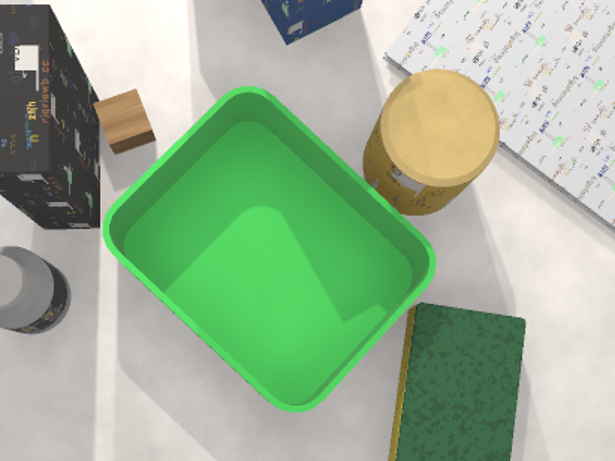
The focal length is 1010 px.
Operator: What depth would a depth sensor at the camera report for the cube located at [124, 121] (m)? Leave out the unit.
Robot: 0.68
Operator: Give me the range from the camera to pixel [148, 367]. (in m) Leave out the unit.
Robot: 0.68
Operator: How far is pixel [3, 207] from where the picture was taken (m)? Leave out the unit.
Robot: 0.70
